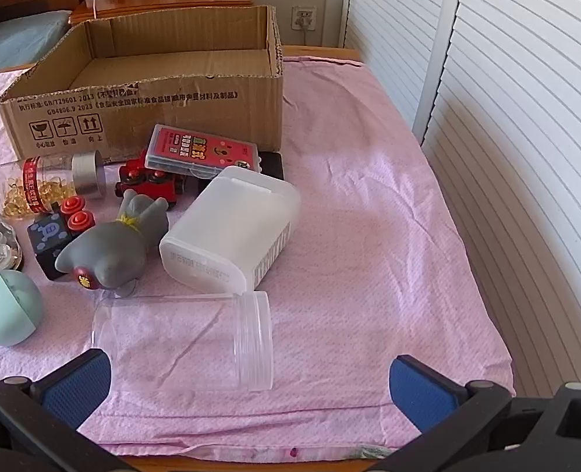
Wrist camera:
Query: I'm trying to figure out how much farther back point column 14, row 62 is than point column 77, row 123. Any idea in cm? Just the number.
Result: 42.8
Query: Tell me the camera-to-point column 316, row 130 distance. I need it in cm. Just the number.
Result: 42.3
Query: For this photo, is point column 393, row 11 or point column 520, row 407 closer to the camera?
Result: point column 520, row 407
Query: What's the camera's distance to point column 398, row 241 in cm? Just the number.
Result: 31.7
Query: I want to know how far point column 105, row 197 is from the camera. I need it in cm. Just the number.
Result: 33.6
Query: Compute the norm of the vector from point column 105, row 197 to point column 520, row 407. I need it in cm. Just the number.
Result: 33.4
